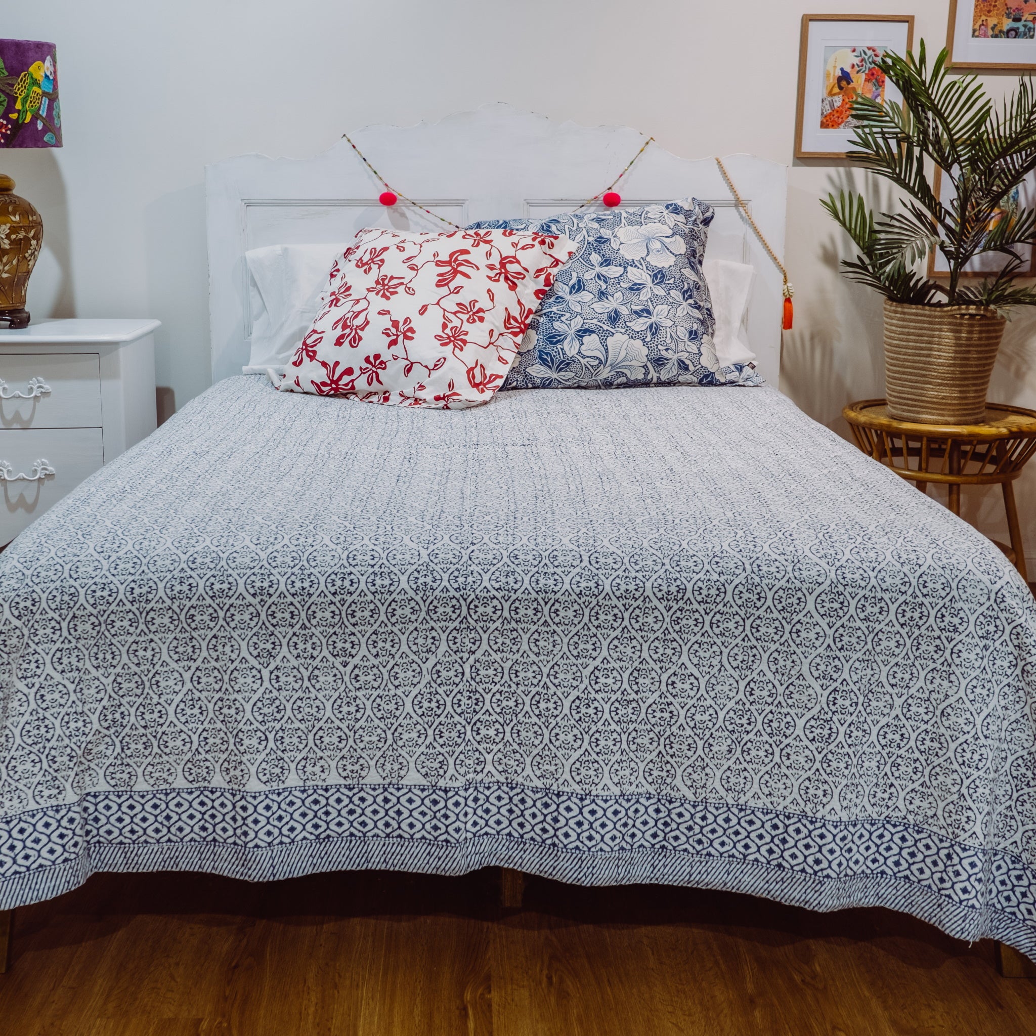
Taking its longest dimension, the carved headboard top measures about 1.58 metres.
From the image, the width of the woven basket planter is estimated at 0.32 metres.
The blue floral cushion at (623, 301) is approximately 0.58 metres in width.
